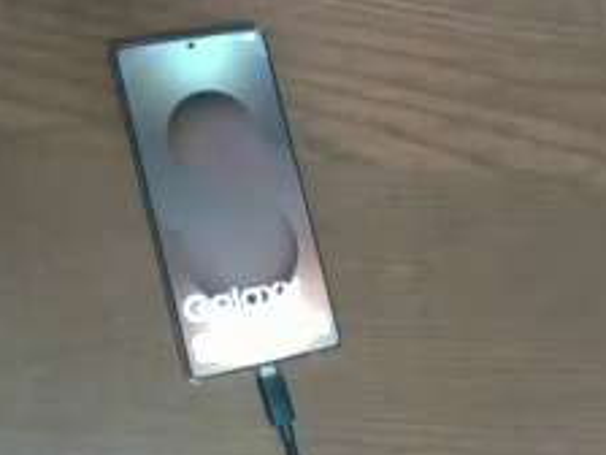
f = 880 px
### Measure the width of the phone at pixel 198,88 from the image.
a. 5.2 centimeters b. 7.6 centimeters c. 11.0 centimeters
b.

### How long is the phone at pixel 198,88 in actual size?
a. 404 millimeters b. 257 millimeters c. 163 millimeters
c.

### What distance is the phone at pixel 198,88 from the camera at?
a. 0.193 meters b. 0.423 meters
b.

